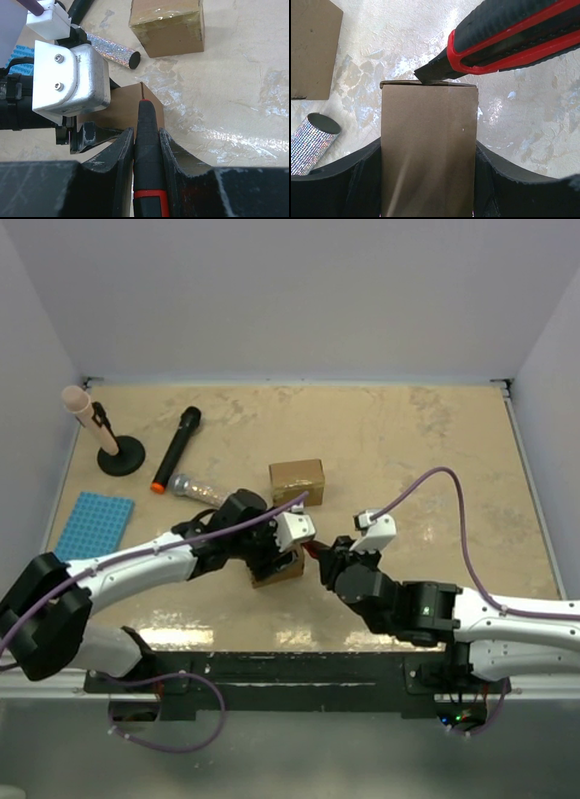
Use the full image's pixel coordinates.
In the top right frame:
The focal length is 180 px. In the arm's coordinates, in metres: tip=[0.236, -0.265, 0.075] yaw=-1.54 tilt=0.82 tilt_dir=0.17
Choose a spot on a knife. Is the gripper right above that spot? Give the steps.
Knife: at (507, 41)
Where the gripper would land: (428, 138)
Offset right in the image: about 0.043 m
Offset up in the image: about 0.052 m
Image right, in the arm's axes = (cos(yaw), sin(yaw)) = (cos(-1.54), sin(-1.54)) = (0.031, -1.000)
Image up, in the arm's axes = (-sin(yaw), cos(yaw)) = (1.000, 0.031)
Move = offset right * image right + offset up * image up = 0.043 * (0.031, -1.000) + 0.052 * (1.000, 0.031) = (0.053, -0.041) m
New position = tip + move = (0.236, -0.265) + (0.053, -0.041) = (0.289, -0.306) m
Distance to move = sqrt(0.053^2 + (-0.041)^2) = 0.067 m
Lined up (within 0.02 m)? 0.067 >= 0.02, so no
